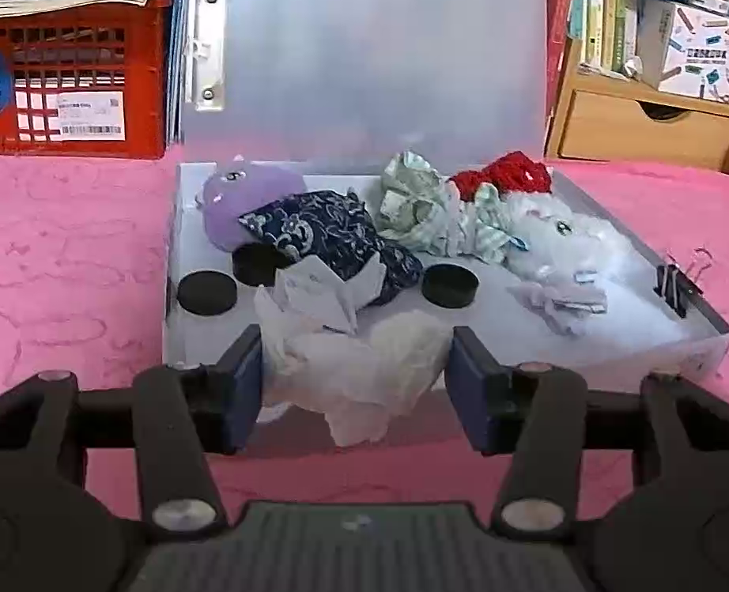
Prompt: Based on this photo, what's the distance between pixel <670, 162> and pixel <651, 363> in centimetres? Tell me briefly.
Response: They're about 39.9 centimeters apart.

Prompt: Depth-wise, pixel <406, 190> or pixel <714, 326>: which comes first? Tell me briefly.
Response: Pixel <714, 326>, by the look of it.

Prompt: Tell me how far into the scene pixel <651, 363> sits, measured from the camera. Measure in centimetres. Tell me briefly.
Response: That's 27.2 centimeters.

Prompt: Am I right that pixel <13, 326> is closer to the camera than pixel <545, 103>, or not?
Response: yes

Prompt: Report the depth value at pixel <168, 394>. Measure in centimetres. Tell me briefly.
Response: 9.2 centimeters.

